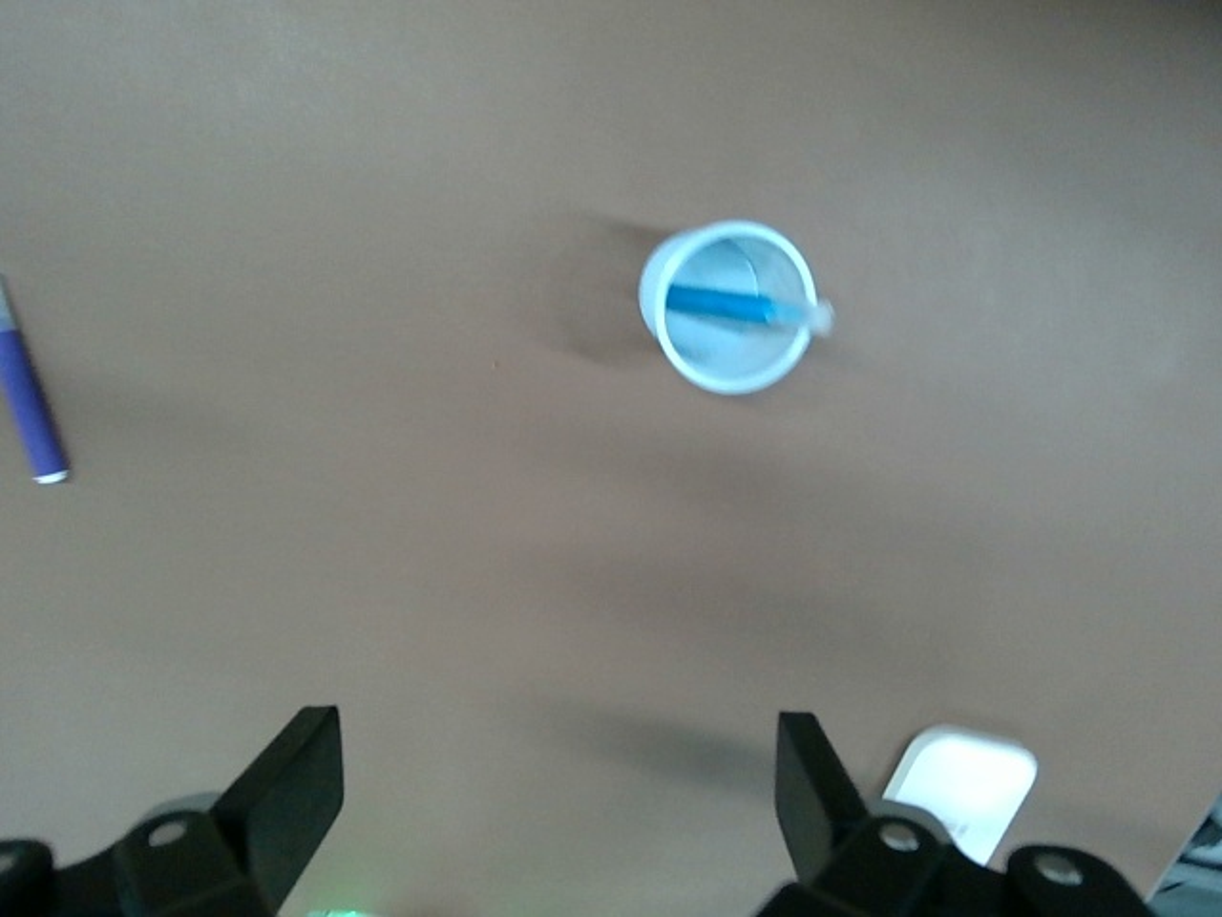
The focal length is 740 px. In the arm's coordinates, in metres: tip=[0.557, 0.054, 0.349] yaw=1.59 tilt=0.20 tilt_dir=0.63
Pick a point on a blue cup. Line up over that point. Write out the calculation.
Blue cup: pixel (739, 369)
Where the gripper would land: (534, 409)
Error right in the image ~ 0.123 m
Error up in the image ~ 0.033 m
Image right, in the arm's axes = (cos(yaw), sin(yaw)) = (cos(1.59), sin(1.59)) = (-0.019, 1.000)
Image up, in the arm's axes = (-sin(yaw), cos(yaw)) = (-1.000, -0.019)
Move = error right * image right + error up * image up = 0.123 * (-0.019, 1.000) + 0.033 * (-1.000, -0.019) = (-0.035, 0.122) m
New position = tip + move = (0.557, 0.054) + (-0.035, 0.122) = (0.522, 0.176) m
Distance to move = sqrt((-0.035)**2 + 0.122**2) = 0.127 m
Lined up before moving (within 0.02 m)? 0.127 >= 0.02, so no
